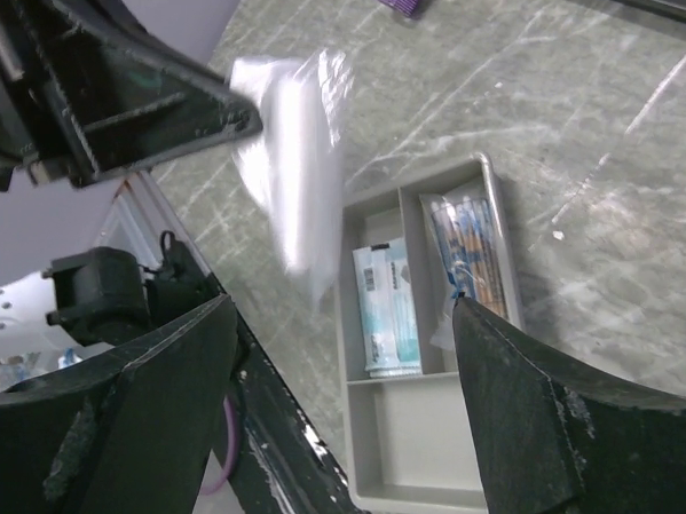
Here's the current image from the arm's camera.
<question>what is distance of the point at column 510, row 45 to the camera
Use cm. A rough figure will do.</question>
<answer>34 centimetres</answer>
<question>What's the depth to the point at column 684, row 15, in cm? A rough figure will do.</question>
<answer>25 centimetres</answer>
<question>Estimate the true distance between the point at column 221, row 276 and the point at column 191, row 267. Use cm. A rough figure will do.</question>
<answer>5 centimetres</answer>
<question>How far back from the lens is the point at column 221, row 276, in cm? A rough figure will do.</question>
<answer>52 centimetres</answer>
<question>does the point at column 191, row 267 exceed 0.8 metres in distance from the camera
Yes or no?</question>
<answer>No</answer>
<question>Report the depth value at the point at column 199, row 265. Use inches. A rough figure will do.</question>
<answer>21 inches</answer>
